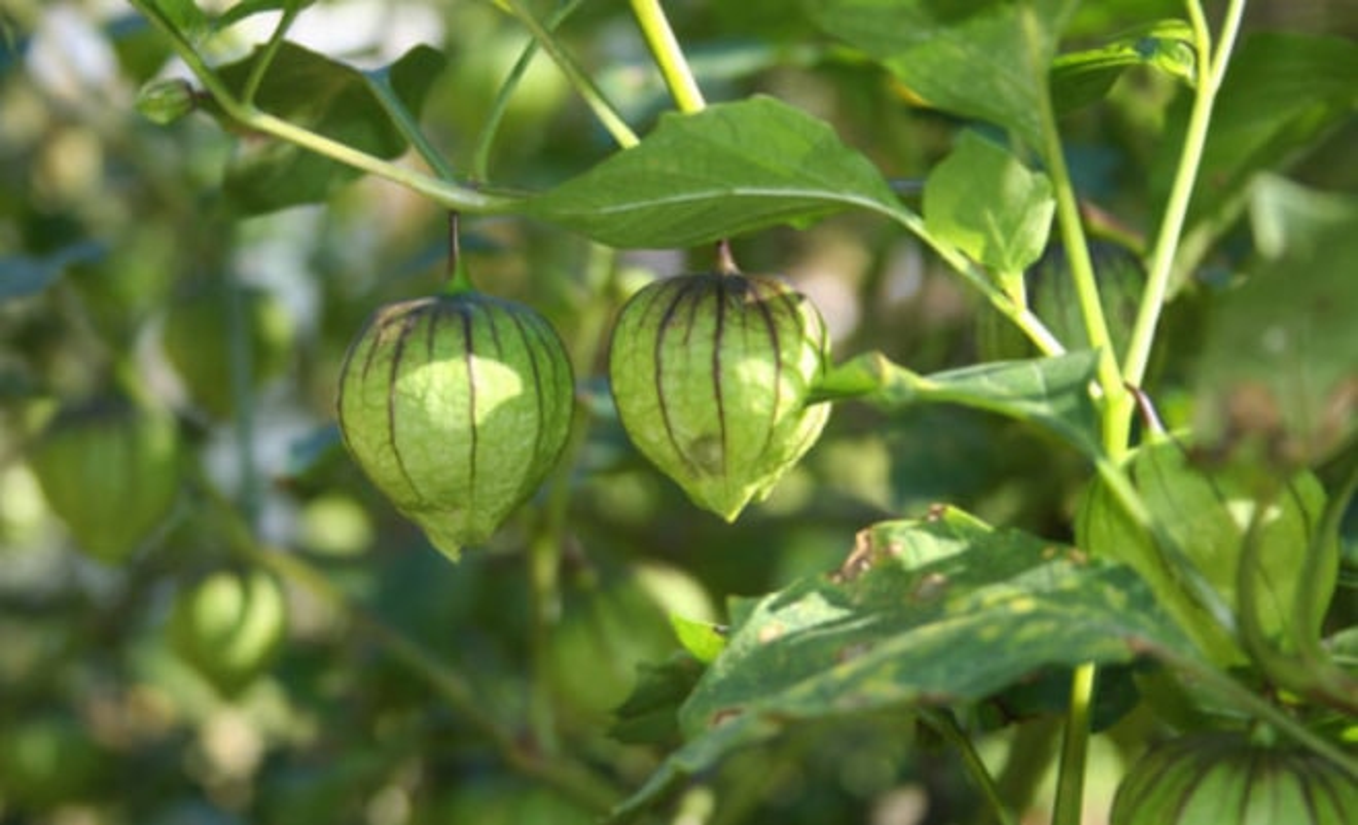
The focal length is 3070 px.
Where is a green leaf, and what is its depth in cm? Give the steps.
Pixel: (910, 632)
Opposite edges: (622, 809), (1132, 575)
Size in the image = sqrt((1132 - 622)**2 + (809 - 575)**2) = 561 px
Physical size ~ 7.6 cm
Depth = focal length * physical size / size in the image = 3070 * 7.6 / 561 = 41.6 cm
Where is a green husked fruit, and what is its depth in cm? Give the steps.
Pixel: (457, 410)
Opposite edges: (453, 558), (459, 293)
Size in the image = sqrt((459 - 453)**2 + (558 - 293)**2) = 265 px
Physical size ~ 4.2 cm
Depth = focal length * physical size / size in the image = 3070 * 4.2 / 265 = 48.7 cm
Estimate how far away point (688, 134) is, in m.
0.430
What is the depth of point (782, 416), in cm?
46.9
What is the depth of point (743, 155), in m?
0.432
